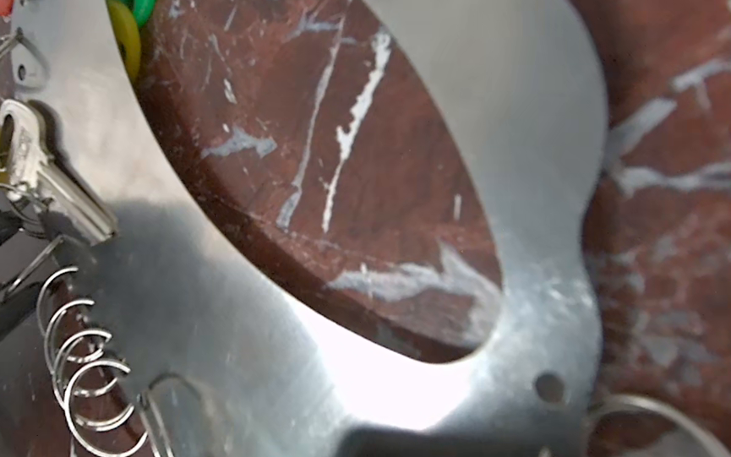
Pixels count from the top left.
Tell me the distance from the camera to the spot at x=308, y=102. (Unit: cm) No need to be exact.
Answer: 11 cm
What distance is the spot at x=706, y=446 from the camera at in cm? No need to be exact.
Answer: 8 cm
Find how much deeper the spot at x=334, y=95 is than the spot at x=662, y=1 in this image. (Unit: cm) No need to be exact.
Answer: 3 cm
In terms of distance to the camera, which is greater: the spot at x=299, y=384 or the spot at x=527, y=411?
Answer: the spot at x=299, y=384
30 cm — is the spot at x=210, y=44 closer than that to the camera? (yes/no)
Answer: yes
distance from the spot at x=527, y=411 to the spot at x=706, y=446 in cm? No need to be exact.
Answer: 2 cm
